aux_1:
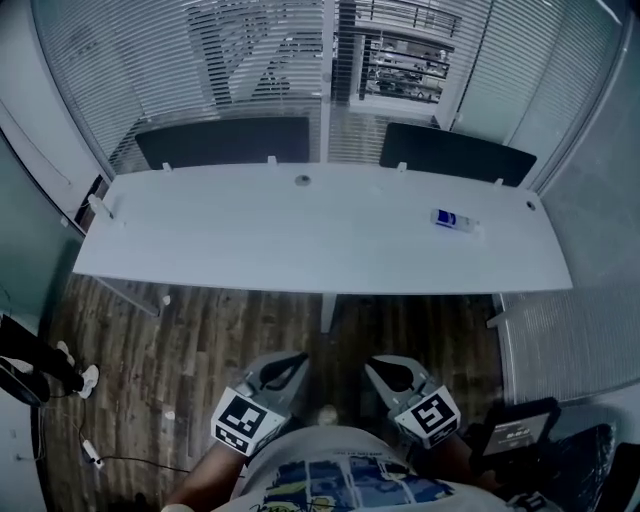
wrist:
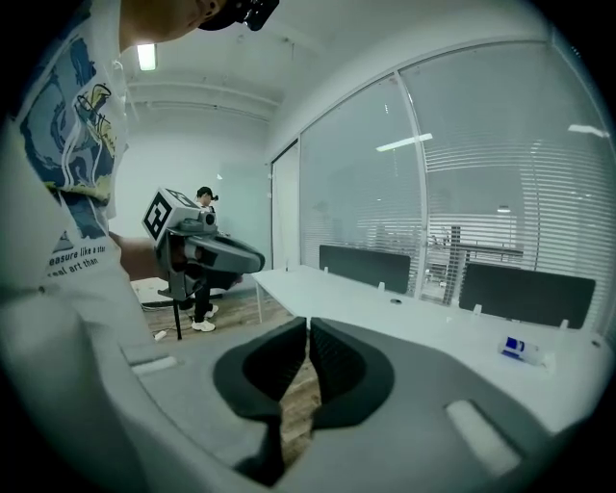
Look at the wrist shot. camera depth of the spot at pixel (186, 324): 1.38 m.
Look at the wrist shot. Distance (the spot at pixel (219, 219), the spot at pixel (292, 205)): 1.22 m.
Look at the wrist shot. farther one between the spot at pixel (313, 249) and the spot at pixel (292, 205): The spot at pixel (292, 205).
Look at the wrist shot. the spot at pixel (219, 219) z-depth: 2.09 m.
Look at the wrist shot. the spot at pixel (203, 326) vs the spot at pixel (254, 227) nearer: The spot at pixel (203, 326).
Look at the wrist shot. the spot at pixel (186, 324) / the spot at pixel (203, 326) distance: 0.30 m.
